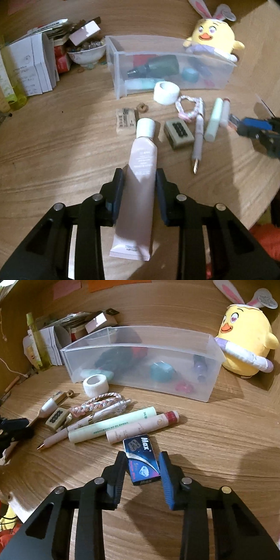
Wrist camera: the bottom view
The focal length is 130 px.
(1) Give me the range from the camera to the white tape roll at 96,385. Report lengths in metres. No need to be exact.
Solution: I'd say 0.19 metres.
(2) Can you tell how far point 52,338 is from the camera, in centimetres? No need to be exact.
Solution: It's about 26 centimetres away.
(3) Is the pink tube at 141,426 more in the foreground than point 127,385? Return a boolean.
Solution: true
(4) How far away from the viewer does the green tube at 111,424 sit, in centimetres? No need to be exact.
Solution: Roughly 15 centimetres.
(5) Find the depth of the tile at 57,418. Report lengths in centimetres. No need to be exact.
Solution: Somewhere near 16 centimetres.
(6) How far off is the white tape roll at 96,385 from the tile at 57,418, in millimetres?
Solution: Looks like 73 millimetres.
